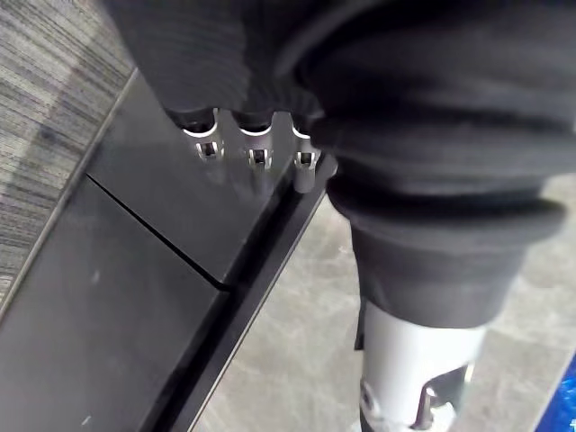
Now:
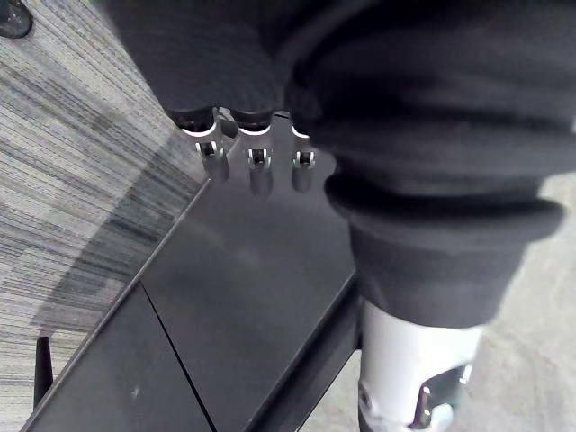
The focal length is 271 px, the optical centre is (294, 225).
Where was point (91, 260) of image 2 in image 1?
[27, 187]
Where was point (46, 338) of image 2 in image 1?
out of view
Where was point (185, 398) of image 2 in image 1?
[162, 256]
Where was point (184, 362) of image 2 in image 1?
[155, 223]
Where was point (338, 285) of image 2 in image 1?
hidden
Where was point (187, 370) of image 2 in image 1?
[159, 229]
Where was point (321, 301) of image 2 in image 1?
hidden
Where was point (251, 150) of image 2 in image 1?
on the gripper
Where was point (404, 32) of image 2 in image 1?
on the gripper
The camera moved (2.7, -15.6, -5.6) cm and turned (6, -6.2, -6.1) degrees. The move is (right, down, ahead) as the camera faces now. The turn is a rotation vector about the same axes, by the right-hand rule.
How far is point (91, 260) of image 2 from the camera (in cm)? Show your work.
Same point in image 1: (27, 187)
Lens distortion: small
Without the rotation = (27, 187) rotated by (-6, 6.2, 6.1) degrees = (86, 194)
Parallax in y = 194 - 260 = -66 px
Pixels from centre = 194 - 225 = -31 px
Depth = (focal length * move down - pixels from centre * move ahead) / parallax = (271 * (-15.6) - (-31) * (-5.6)) / (-66) = (-4227.6 - 173.6) / (-66) = -4401.2 / (-66) = 66.7 cm
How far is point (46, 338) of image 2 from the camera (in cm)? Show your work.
Same point in image 1: out of view, so can't triangulate
Depth by eye ~ 65.7 cm
